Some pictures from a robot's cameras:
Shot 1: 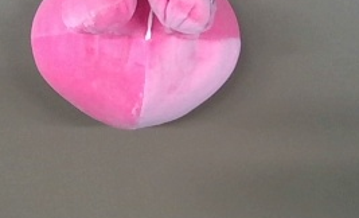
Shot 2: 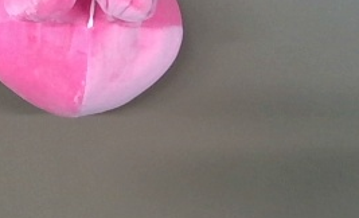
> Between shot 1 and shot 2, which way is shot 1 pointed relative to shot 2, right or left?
Left
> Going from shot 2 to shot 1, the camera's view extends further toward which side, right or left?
Left
